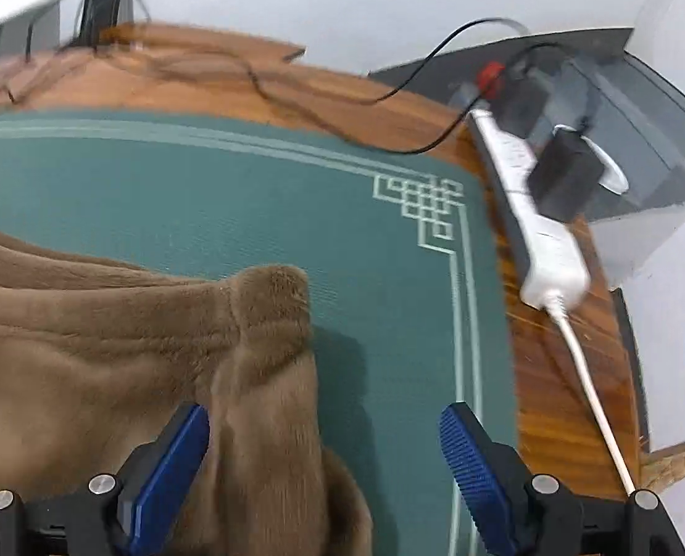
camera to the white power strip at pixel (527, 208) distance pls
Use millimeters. ~284 millimeters
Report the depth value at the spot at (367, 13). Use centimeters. ~130.4 centimeters
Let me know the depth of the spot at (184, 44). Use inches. ~44.9 inches
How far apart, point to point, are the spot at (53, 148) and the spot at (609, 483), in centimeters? ~52.8 centimeters
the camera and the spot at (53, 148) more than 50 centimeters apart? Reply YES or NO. NO
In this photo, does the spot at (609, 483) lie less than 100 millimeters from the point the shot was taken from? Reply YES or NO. NO
